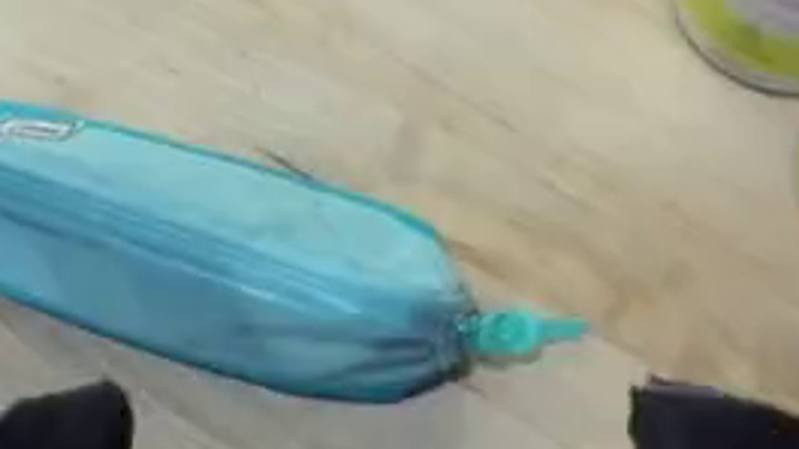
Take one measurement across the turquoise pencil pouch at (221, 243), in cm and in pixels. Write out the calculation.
Real size ≈ 8.0 cm
Edges: (187, 363), (245, 160)
Size in the image = √((245 - 187)² + (363 - 160)²) = 211 px
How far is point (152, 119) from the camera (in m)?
0.485
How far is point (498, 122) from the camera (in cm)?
47.4
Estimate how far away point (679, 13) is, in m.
0.471
